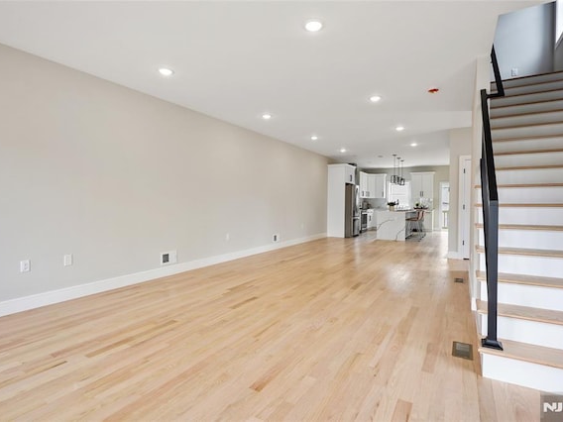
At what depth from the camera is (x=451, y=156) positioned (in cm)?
602

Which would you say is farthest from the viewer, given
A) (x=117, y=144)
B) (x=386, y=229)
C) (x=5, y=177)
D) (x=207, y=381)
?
(x=386, y=229)

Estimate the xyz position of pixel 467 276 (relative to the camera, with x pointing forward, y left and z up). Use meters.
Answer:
(4.57, -2.83, -1.01)

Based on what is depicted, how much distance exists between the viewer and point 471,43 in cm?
280

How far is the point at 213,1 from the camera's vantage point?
227 centimetres

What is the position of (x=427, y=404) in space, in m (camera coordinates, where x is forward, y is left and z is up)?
(1.66, -0.81, -1.07)

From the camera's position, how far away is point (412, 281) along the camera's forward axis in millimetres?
4301

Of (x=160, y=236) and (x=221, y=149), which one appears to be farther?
(x=221, y=149)

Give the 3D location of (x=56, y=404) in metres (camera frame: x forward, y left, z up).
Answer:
(1.69, 1.24, -1.07)

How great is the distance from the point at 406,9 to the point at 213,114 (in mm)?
3576

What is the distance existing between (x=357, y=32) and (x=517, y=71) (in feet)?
16.1

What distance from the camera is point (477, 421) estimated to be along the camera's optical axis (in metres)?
1.52

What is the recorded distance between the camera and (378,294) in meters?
3.69

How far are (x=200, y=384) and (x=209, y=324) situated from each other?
0.93 metres

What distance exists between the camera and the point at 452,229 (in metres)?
6.16

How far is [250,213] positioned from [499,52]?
226 inches

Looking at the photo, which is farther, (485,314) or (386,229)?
(386,229)

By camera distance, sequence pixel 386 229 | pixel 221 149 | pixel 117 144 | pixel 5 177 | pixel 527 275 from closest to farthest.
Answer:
pixel 527 275, pixel 5 177, pixel 117 144, pixel 221 149, pixel 386 229

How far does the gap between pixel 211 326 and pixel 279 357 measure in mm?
817

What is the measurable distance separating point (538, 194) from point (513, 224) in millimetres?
453

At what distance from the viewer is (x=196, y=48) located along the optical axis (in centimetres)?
295

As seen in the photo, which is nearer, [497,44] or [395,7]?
[395,7]

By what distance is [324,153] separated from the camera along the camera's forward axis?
9105 mm
